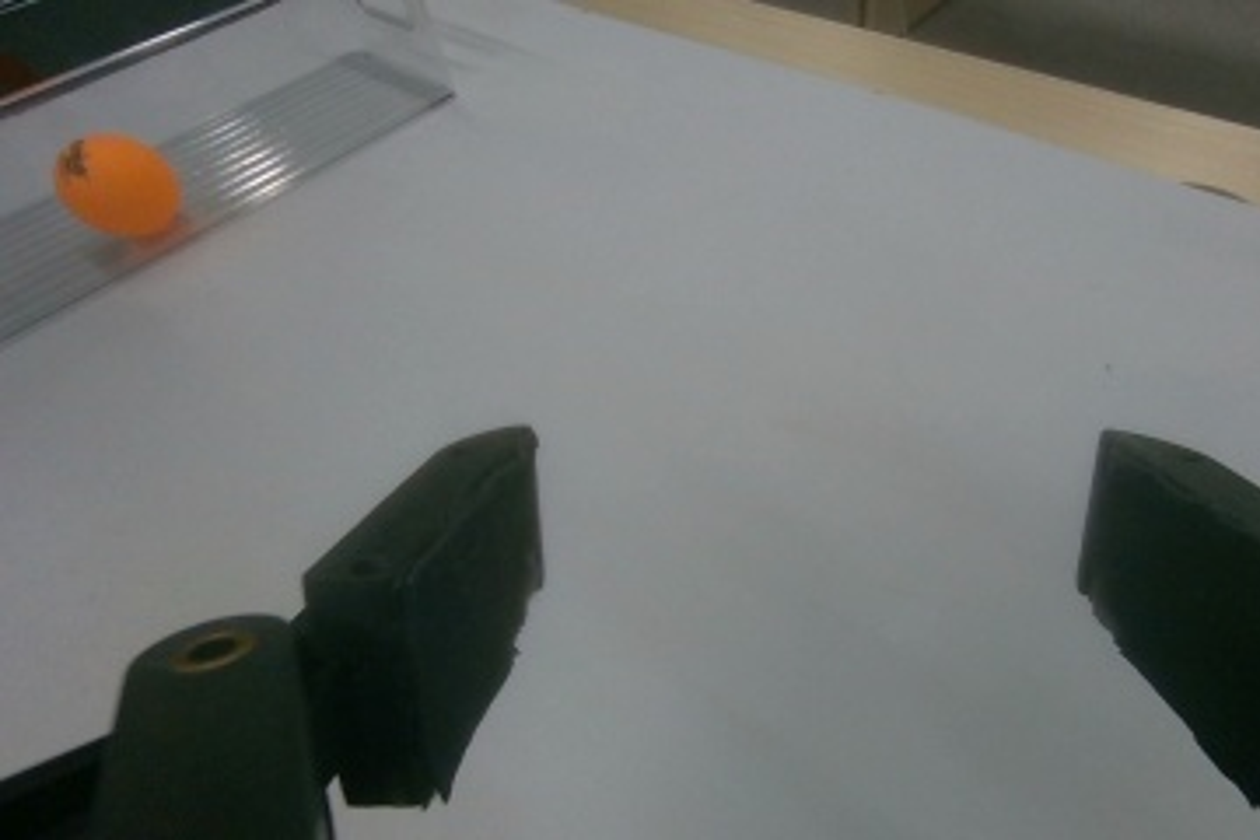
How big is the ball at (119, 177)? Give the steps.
True span: about 4.0 cm
Endpoints: (119, 134), (119, 236)
Span in the image = 236 - 134 = 102 px
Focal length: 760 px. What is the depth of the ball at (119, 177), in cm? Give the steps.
Distance = focal length * true span / span in the image = 760 * 4.0 / 102 = 29.8 cm
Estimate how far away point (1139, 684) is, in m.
0.186
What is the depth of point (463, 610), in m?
0.073
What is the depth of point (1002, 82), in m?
0.402
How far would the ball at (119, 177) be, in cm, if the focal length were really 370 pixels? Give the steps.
Distance = focal length * true span / span in the image = 370 * 4.0 / 102 = 14.5 cm
